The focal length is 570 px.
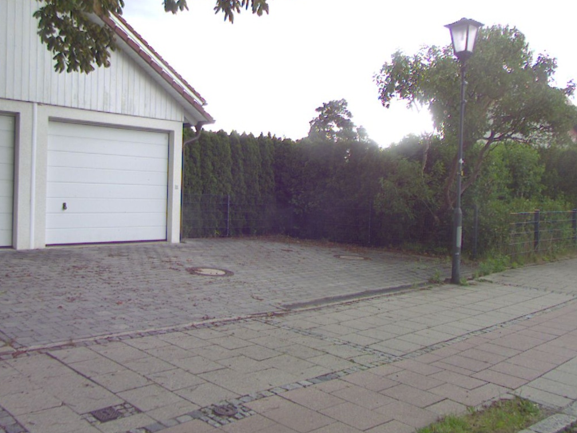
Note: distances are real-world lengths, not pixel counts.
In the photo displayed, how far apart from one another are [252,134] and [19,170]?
7.62m

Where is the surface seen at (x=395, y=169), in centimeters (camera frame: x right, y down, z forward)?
(252, -109, 1429)

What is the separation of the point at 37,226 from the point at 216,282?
368 centimetres

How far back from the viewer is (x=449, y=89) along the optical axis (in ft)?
37.2

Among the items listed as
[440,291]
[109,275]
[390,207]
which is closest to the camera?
[109,275]

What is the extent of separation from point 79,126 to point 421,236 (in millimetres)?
8627

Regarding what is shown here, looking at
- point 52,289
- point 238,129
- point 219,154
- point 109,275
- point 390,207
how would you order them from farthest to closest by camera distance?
point 238,129 > point 219,154 > point 390,207 > point 109,275 > point 52,289

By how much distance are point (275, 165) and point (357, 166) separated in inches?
101

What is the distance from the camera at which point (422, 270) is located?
35.4 feet

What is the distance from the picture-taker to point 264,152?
16.0m

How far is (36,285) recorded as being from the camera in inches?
263

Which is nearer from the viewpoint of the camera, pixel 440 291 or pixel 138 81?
pixel 440 291

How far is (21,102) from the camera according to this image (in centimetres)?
910

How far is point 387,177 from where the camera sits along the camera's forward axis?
12813 millimetres

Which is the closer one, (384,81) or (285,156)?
(384,81)

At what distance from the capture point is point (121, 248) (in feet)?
33.5

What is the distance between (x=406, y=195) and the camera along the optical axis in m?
14.3

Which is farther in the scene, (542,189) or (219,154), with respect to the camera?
(542,189)

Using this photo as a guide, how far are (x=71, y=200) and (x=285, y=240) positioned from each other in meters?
5.56

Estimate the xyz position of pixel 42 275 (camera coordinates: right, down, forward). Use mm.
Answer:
(-3269, 768, 7183)

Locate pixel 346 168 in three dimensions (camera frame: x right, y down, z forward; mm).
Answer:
(1449, -1197, 15034)

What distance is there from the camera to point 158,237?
38.2 ft

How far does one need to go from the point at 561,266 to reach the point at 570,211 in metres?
3.60
